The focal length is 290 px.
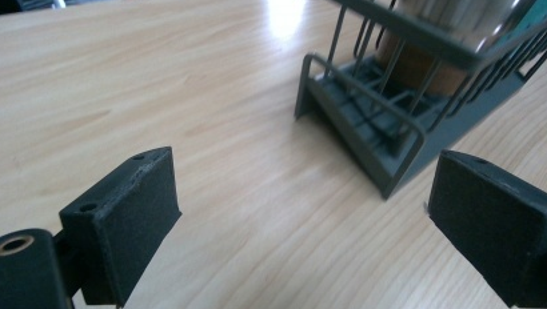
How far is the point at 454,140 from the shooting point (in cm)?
21.5

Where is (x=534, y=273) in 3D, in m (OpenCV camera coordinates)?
(0.057, 0.026, 0.063)

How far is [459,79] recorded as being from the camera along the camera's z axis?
179mm

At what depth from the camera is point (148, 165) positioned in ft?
0.264

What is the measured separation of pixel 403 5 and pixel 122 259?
192 millimetres

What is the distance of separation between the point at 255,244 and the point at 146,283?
0.189 ft

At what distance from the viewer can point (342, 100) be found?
197 mm

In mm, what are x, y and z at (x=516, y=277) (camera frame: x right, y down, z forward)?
(56, 28, 66)

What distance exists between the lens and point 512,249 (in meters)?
0.066

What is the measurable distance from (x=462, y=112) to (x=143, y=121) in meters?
0.250

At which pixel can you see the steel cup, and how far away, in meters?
(446, 9), 0.153 meters

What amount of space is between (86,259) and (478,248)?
3.81 inches

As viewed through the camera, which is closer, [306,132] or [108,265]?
[108,265]

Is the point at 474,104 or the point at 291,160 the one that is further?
the point at 474,104

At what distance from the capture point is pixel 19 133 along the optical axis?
7.75 inches

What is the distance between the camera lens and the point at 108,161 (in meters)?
0.188

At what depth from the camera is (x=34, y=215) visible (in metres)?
0.160
